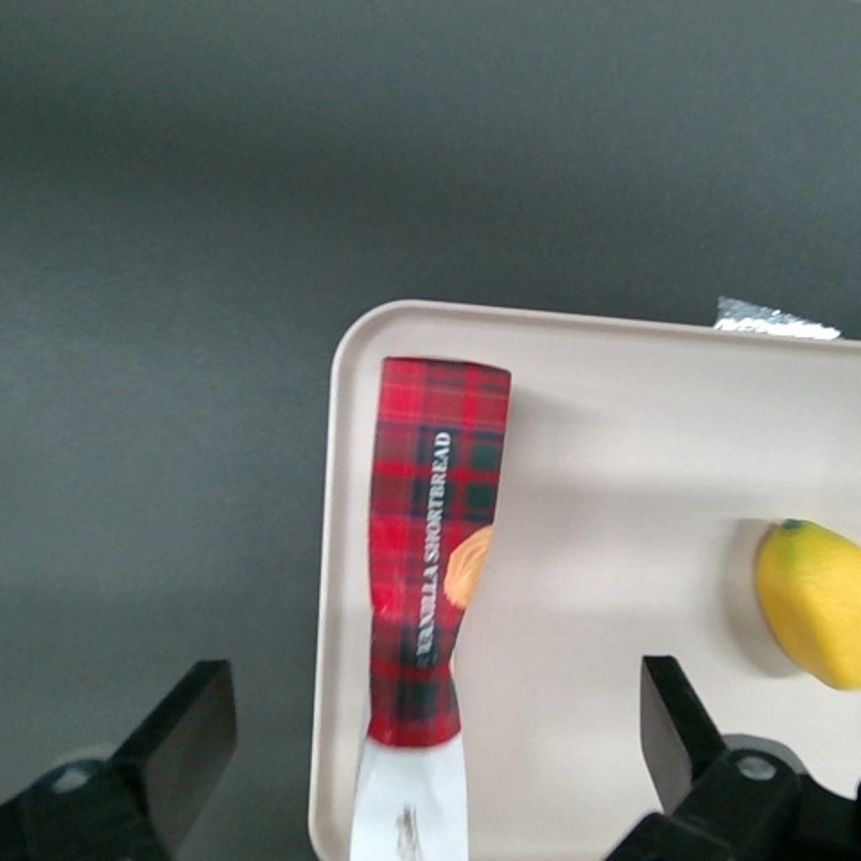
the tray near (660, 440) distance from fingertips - 21cm
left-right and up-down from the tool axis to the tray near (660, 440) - right by 10cm, then up by 2cm
